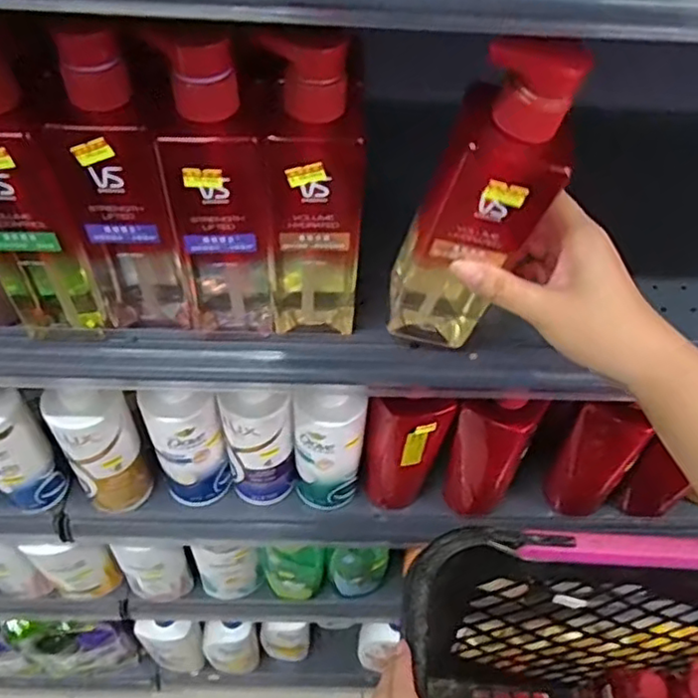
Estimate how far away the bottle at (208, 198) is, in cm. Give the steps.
Opposite edges: (192, 29), (231, 331)
Real size: about 19.5 cm
Size in the image = sqrt((231 - 192)^2 + (331 - 29)^2) = 305 px
Focal length: about 640 px
Depth = focal length * real size / size in the image = 640 * 19.5 / 305 = 40.9 cm
